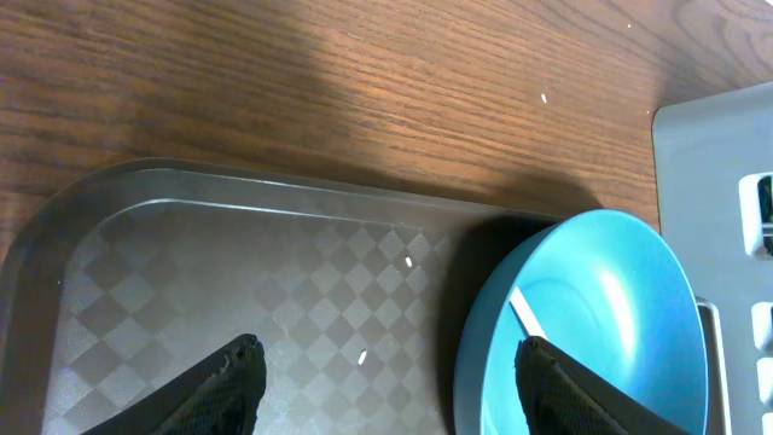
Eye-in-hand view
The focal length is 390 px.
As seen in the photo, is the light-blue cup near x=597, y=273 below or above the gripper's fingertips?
above

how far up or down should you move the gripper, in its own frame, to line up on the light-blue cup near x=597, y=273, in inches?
3.3 down

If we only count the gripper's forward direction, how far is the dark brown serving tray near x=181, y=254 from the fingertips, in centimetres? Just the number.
7.1

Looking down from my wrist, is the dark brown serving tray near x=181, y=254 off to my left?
yes

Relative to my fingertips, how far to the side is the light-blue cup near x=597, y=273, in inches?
5.8 to the right

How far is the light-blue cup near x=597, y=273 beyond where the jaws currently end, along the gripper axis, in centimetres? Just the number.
15.9

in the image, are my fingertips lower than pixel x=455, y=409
no

